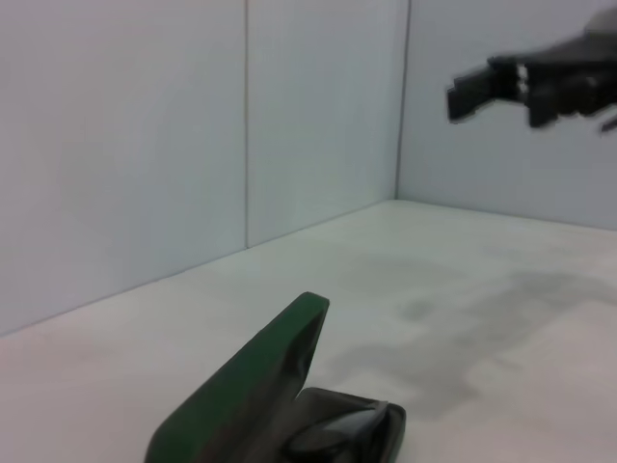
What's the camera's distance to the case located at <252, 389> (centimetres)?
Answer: 24.7
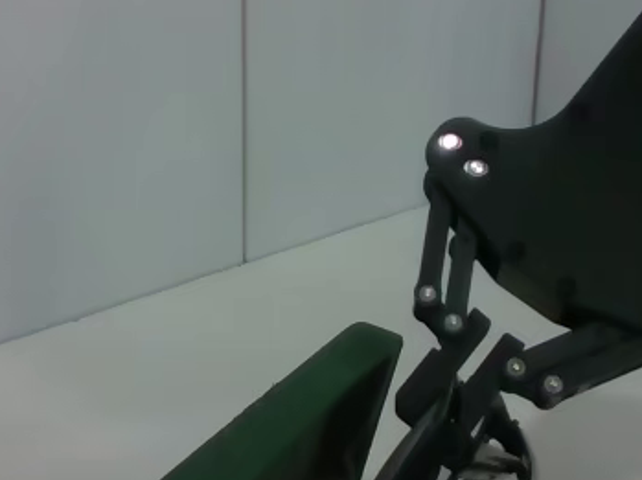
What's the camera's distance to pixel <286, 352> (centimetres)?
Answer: 54.8
